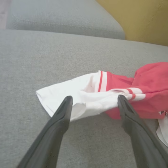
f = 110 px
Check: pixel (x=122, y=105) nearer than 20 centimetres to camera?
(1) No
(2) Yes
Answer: (2) Yes
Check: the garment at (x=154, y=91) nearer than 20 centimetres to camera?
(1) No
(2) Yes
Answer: (2) Yes
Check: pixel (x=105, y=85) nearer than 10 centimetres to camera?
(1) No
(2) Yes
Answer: (1) No
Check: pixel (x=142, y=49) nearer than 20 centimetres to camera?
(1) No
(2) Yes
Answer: (1) No
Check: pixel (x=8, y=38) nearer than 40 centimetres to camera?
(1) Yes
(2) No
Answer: (1) Yes
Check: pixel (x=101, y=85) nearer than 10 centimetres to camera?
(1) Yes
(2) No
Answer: (2) No
